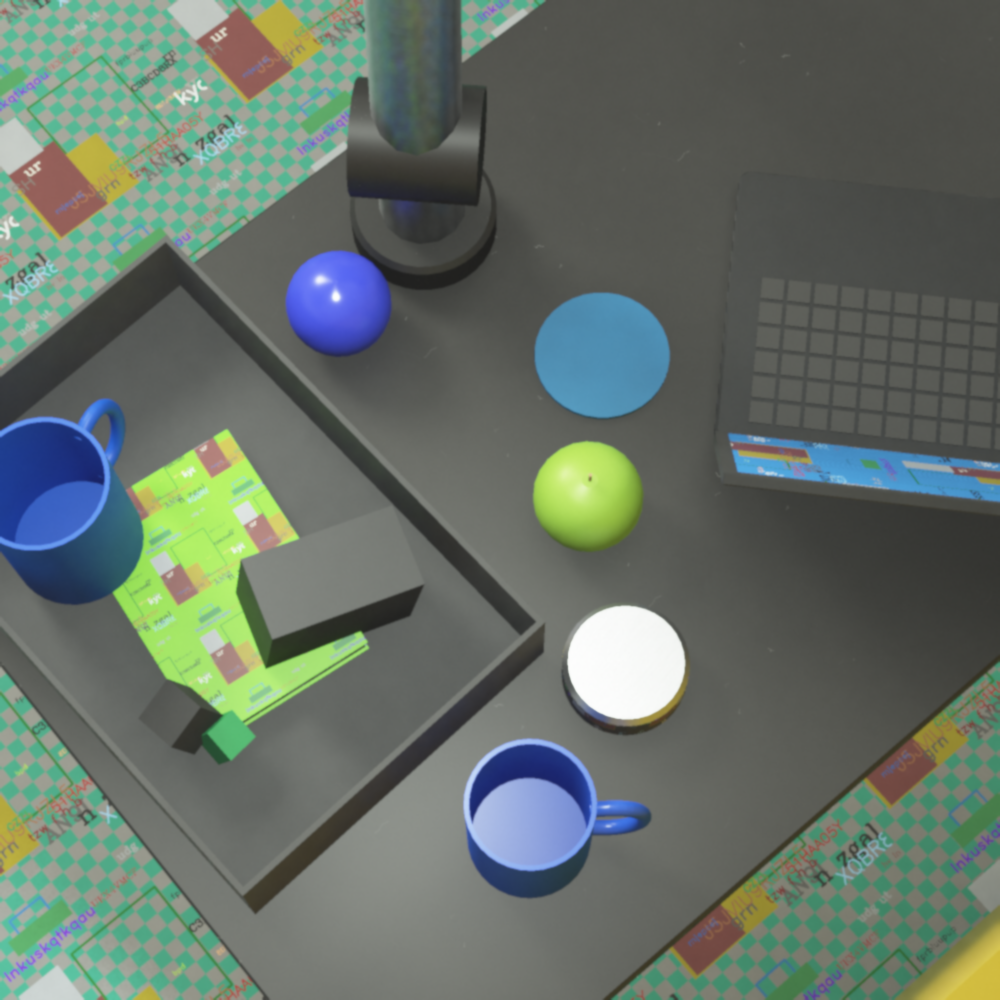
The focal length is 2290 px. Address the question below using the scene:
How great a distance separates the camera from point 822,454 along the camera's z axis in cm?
153.5

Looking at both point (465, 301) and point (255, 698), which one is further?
point (465, 301)

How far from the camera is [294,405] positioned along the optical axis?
1617mm

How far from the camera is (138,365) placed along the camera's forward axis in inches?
64.07

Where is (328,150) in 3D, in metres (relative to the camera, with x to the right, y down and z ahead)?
(-0.178, -0.364, 2.387)

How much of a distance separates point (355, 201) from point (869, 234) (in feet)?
1.21

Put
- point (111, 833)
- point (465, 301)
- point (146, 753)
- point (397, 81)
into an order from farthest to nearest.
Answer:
point (111, 833), point (465, 301), point (146, 753), point (397, 81)

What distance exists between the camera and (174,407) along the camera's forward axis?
1617 millimetres

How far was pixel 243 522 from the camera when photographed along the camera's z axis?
157.2 centimetres

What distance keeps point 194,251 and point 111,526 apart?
2.985 feet

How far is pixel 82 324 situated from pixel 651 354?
39.8cm

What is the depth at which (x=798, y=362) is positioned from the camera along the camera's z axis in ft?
5.30

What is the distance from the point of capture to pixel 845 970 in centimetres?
211.0

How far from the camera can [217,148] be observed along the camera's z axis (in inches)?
94.01

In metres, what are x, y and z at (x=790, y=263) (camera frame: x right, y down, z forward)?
(0.208, -0.169, 1.641)

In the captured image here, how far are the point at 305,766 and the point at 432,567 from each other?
162mm

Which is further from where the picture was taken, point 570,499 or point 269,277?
point 269,277
